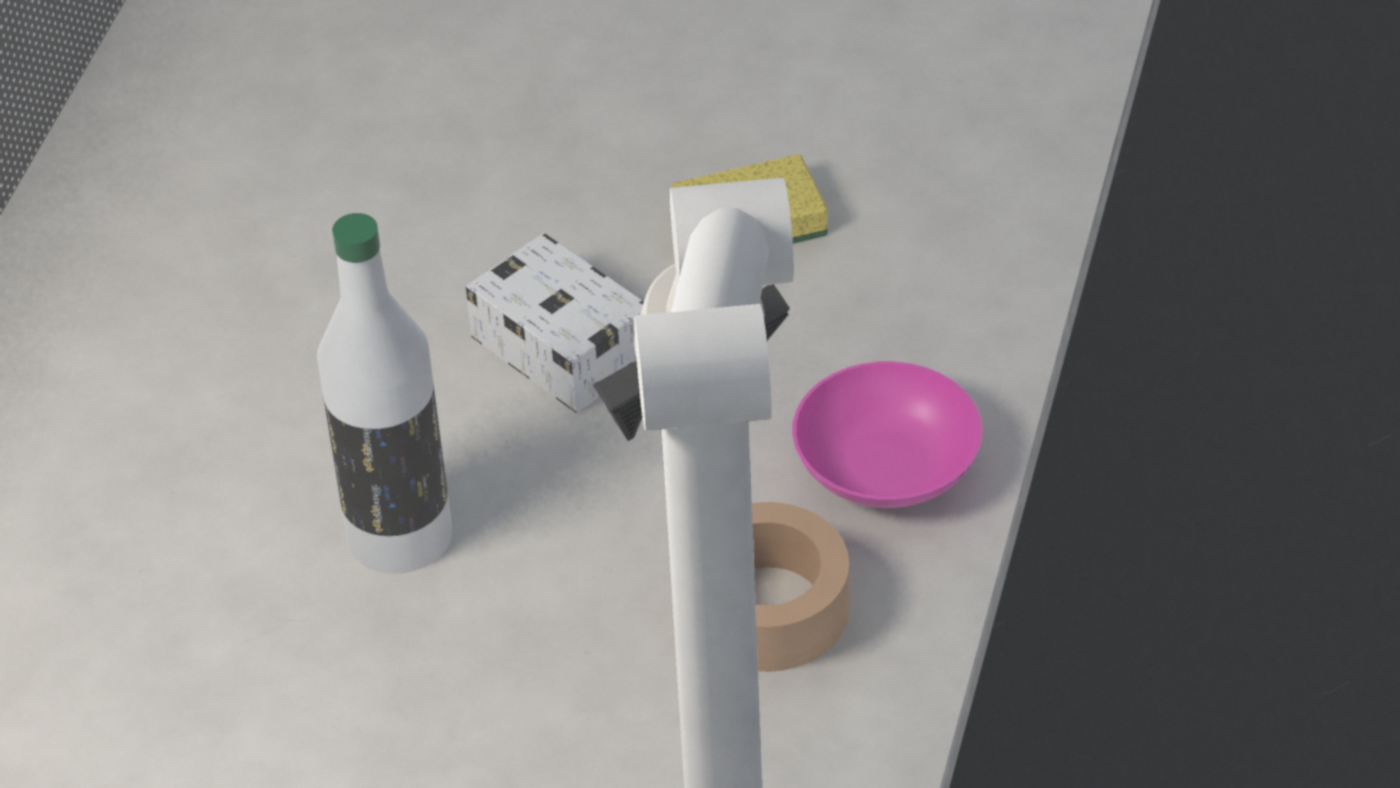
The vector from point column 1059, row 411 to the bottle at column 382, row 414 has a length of 135 cm.
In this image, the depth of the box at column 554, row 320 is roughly 257 cm.
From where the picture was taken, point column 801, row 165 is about 272 cm away.
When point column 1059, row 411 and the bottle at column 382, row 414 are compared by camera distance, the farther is point column 1059, row 411.
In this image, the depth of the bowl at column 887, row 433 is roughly 255 cm.
